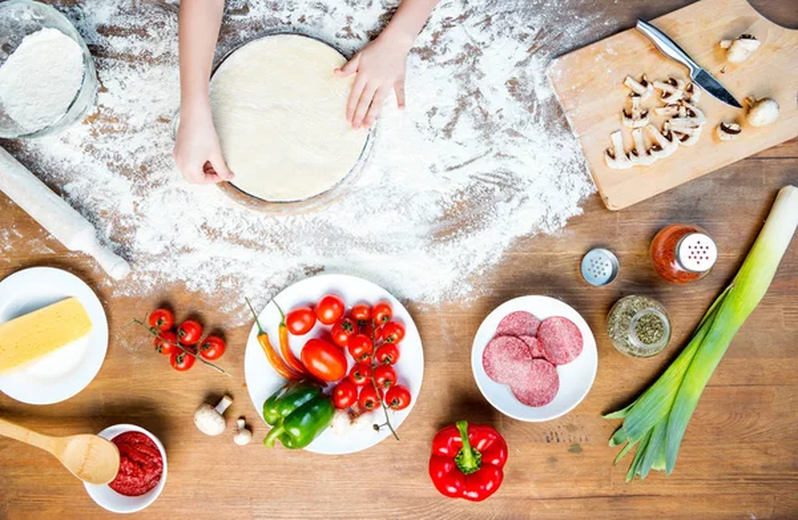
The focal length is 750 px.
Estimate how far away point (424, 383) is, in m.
0.978
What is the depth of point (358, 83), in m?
0.912
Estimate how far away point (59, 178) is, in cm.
97.7
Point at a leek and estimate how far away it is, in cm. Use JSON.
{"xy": [702, 351], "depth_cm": 95.4}
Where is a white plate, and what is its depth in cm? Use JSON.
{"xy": [351, 297], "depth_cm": 95.4}
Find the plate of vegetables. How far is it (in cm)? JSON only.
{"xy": [333, 365], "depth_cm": 92.7}
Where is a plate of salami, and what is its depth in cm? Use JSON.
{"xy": [533, 358], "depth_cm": 94.4}
